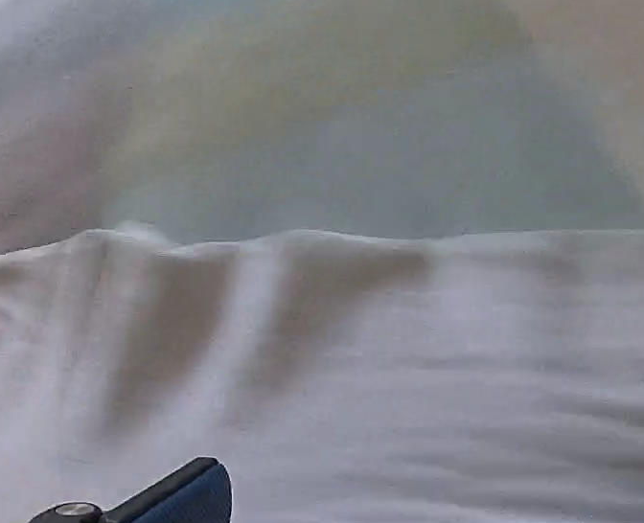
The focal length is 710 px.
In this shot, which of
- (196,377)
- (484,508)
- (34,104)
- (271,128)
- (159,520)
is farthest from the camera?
(34,104)

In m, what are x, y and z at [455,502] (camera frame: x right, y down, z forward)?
(0.028, 0.052, 0.146)

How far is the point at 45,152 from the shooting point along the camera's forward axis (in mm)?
329

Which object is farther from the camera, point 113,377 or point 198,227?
point 198,227

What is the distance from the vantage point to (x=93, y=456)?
189 millimetres

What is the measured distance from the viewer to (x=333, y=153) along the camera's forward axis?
24.9cm

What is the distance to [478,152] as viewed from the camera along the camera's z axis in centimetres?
22.6

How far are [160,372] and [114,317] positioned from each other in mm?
31

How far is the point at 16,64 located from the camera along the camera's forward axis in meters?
0.44

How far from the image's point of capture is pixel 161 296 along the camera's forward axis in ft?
0.72

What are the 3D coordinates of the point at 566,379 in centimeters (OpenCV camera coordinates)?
(5.7, 2.8, 15.9)

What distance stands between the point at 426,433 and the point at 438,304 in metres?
0.04

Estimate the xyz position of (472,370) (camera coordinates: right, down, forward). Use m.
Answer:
(0.037, 0.027, 0.170)

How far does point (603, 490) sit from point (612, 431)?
0.01 meters

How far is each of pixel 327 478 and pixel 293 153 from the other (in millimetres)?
132

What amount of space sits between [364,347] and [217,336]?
44 millimetres

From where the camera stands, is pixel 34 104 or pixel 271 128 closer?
pixel 271 128

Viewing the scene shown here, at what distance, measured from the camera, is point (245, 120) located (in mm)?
283

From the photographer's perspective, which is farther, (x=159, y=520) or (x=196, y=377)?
(x=196, y=377)

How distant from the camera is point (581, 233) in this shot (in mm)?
189

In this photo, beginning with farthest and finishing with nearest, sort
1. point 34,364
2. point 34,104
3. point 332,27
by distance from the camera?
point 34,104, point 332,27, point 34,364

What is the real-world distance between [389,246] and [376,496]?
81mm

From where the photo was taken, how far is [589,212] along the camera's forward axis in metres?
0.19
